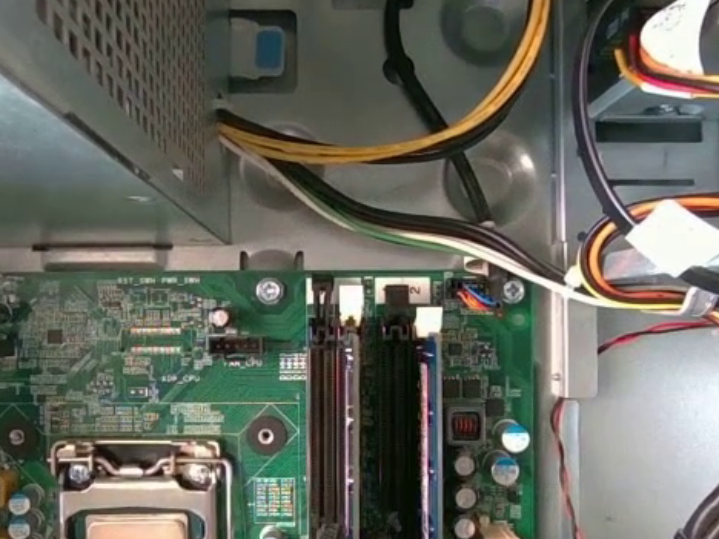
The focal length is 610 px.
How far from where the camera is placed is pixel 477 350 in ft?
0.60

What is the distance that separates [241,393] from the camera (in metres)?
0.18

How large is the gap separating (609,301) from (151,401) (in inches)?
5.24

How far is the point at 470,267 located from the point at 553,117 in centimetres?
5.7

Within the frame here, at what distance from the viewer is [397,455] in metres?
0.17

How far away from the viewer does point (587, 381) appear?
190mm

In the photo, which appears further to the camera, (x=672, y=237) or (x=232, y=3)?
(x=232, y=3)

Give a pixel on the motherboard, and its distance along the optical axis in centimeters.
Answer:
(135, 384), 17.6 centimeters

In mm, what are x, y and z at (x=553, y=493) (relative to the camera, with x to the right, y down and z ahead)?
(61, 70, 189)

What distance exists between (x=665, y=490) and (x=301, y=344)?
0.421 ft

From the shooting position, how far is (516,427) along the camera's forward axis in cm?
17.5

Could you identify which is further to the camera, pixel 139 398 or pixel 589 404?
pixel 589 404

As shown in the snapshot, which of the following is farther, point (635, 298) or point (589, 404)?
point (589, 404)

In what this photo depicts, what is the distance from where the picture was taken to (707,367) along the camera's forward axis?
0.665 ft

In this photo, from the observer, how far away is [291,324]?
0.18m

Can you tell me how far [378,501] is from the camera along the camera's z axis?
16.7cm

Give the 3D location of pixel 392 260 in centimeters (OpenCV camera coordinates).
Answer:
(1.0, -0.3, 19.1)

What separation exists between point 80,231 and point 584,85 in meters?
0.12
